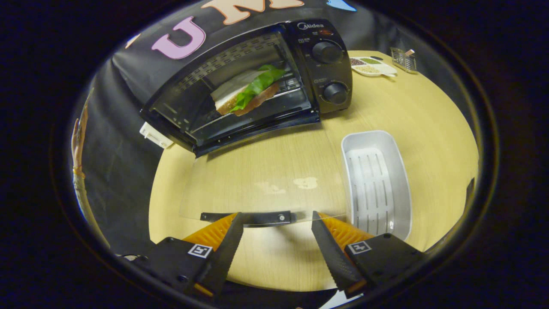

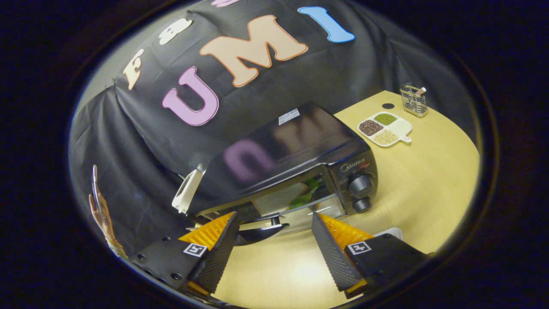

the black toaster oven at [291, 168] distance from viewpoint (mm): 152
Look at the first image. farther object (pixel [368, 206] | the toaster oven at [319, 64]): pixel [368, 206]
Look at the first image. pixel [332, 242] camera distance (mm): 78
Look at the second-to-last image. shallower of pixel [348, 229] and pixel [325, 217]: pixel [348, 229]
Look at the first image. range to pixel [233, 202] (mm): 225
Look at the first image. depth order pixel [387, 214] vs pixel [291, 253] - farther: pixel [291, 253]
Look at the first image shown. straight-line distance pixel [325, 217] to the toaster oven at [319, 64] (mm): 193
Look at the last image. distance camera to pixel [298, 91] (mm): 516
